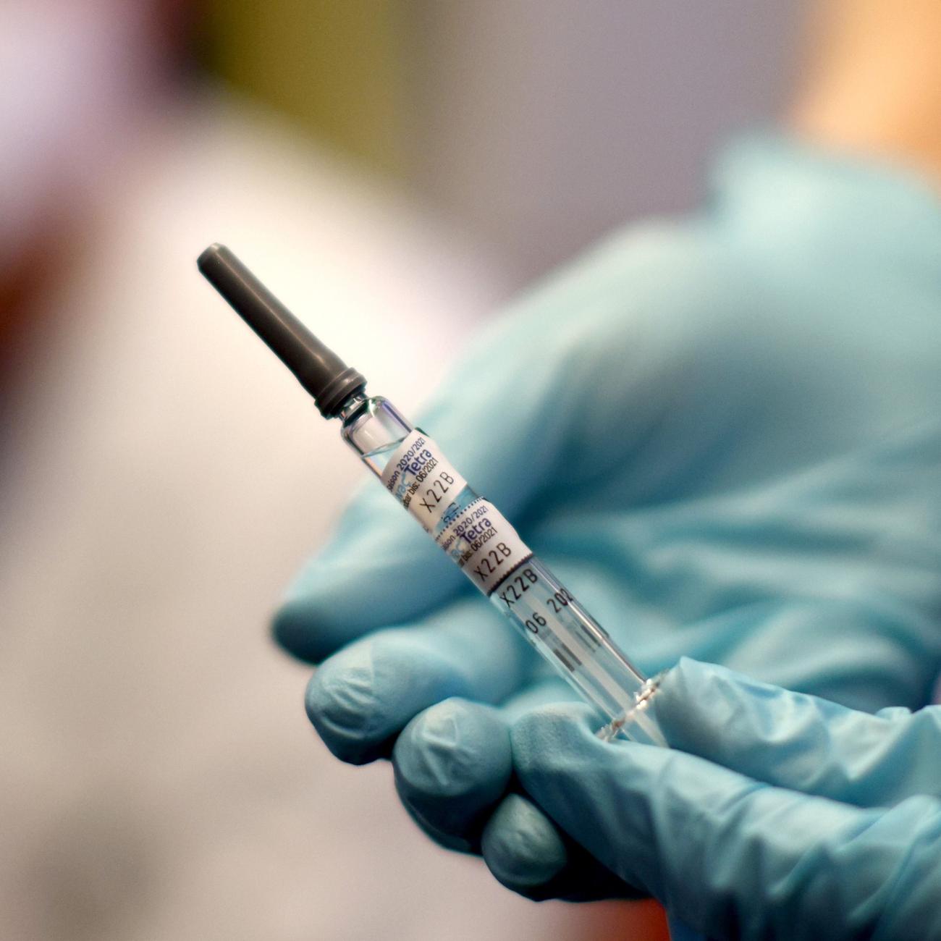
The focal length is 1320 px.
Measured along its longest side, the syringe label located at x=452, y=514 is about 2.2 centimeters.
The real-world length of the syringe tip located at x=281, y=330 comes to approximately 2.7 centimeters.
The segment joining the syringe tip located at x=281, y=330 and the syringe label located at x=452, y=514 has a length of 3.3 centimeters.
